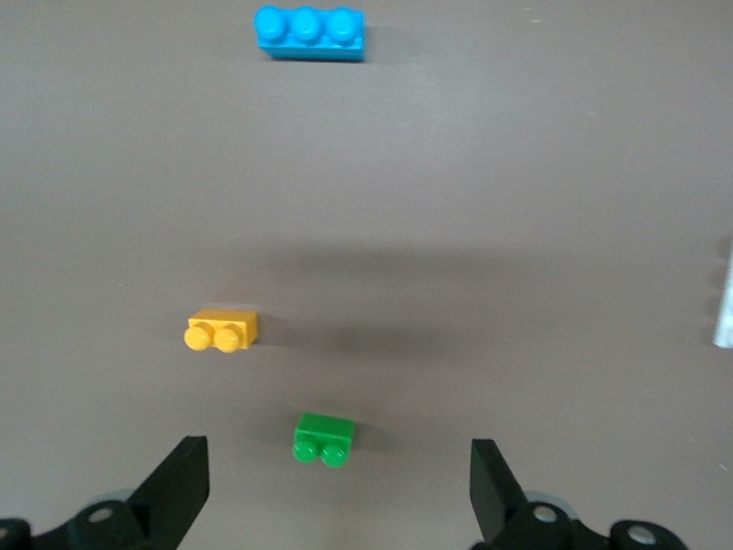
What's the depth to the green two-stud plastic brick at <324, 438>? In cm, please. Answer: about 49.0cm
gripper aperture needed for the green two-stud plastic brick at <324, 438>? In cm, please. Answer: about 6.3cm
